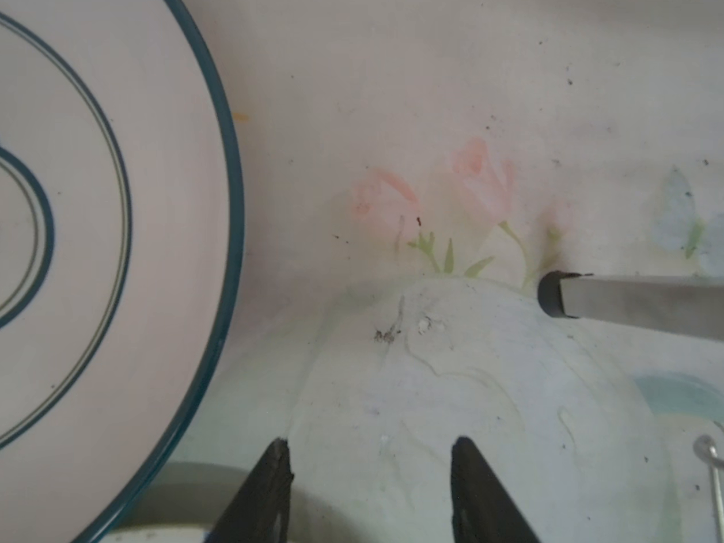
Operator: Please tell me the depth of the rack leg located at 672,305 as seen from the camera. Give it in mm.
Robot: 91 millimeters.
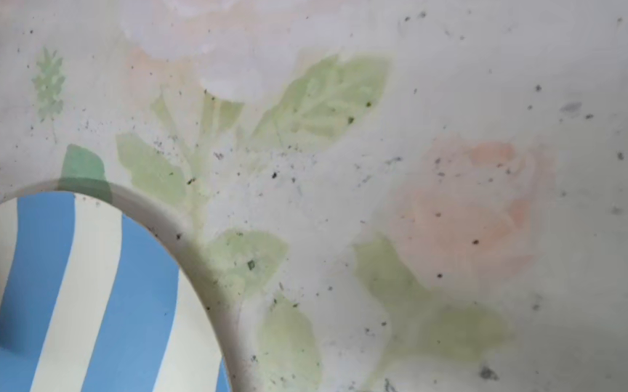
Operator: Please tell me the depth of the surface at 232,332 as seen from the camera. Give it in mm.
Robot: 185 millimeters.
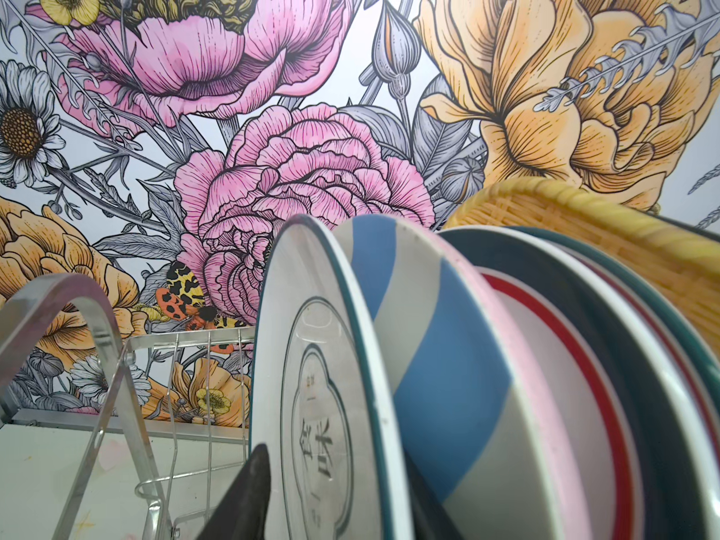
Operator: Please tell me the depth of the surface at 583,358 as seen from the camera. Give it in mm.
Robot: 117 millimeters.
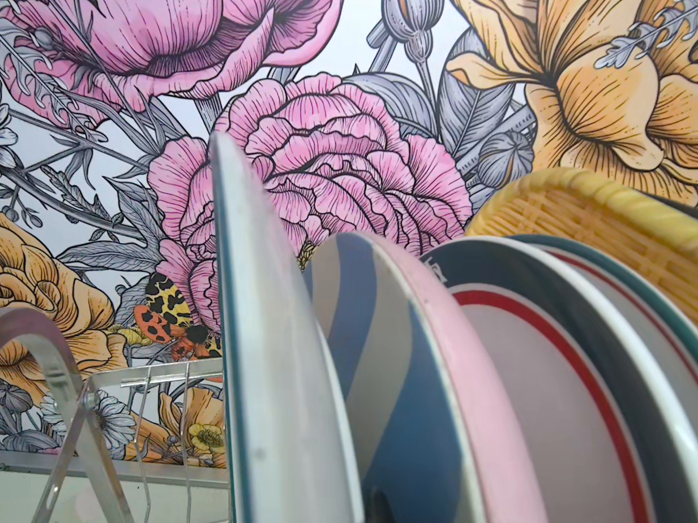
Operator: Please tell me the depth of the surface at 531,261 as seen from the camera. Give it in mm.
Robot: 130 millimeters.
